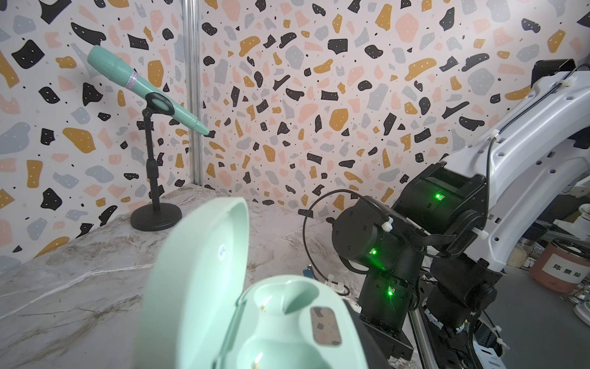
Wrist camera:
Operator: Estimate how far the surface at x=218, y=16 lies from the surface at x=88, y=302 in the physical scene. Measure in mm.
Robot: 730 millimetres
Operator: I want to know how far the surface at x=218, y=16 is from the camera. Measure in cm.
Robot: 64.5 centimetres
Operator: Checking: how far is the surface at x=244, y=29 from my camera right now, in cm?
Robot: 64.5 centimetres
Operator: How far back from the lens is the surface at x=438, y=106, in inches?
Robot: 23.3 inches
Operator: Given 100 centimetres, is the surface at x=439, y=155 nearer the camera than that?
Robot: Yes
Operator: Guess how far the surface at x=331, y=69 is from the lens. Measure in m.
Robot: 0.630 metres
